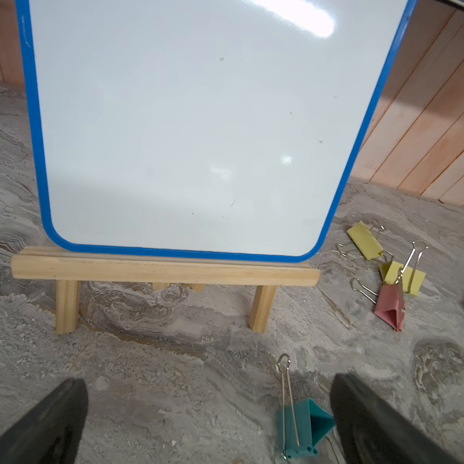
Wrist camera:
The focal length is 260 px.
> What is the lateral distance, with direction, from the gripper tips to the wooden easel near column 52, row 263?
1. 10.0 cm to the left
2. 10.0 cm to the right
1
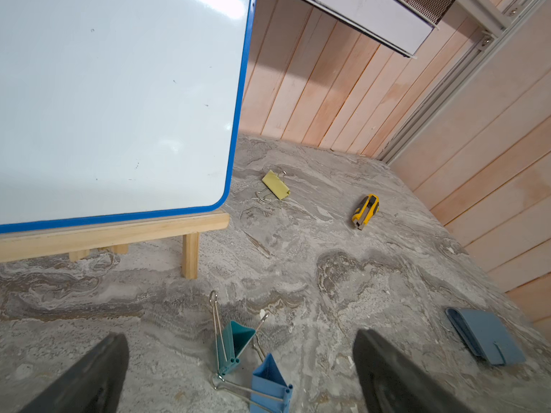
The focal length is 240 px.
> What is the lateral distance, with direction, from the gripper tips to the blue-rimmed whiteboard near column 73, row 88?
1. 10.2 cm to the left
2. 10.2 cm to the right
1
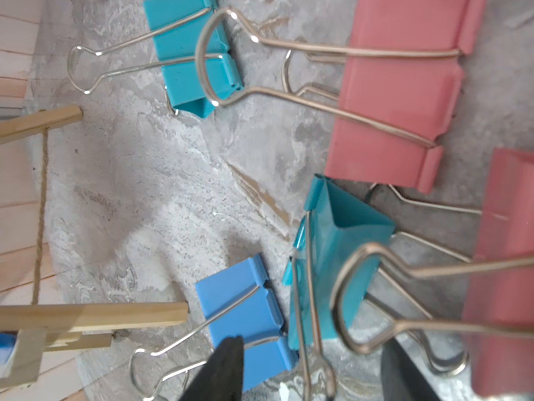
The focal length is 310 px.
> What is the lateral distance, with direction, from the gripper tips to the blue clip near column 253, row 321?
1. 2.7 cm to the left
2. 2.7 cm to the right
1
